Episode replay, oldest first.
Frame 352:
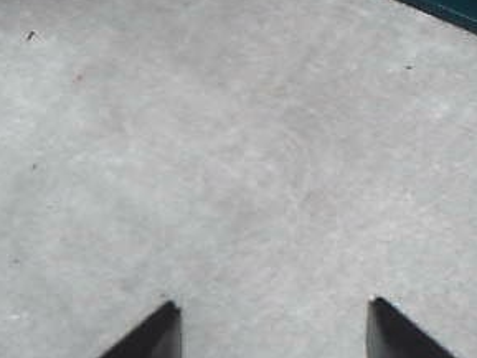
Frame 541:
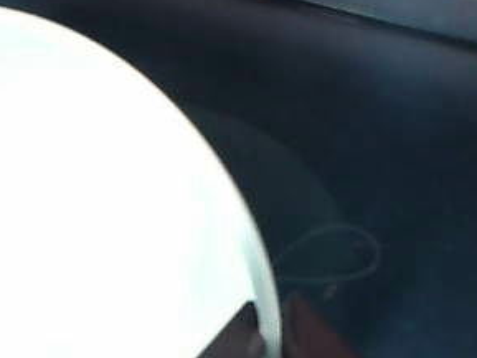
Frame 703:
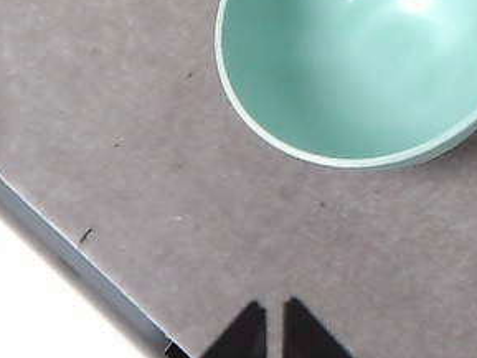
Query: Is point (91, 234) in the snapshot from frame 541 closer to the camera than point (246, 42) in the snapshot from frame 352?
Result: yes
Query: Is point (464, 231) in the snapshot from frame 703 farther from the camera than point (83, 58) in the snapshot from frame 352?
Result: no
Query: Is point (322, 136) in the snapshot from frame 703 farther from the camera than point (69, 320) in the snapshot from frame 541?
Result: yes
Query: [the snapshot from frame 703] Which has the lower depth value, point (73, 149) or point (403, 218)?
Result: point (403, 218)
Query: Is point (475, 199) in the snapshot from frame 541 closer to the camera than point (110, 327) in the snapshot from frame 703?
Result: yes
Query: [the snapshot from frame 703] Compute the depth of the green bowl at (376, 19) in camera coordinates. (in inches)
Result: ~12.9 inches
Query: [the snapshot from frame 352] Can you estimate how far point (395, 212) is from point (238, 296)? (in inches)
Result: ~2.9 inches
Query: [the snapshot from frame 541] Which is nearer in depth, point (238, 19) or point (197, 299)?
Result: point (197, 299)
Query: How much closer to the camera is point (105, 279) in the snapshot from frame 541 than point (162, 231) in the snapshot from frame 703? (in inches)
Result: 7.2 inches
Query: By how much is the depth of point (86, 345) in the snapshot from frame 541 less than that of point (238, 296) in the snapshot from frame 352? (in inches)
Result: 5.7 inches
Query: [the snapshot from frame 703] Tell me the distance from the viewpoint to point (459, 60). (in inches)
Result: ~12.1 inches
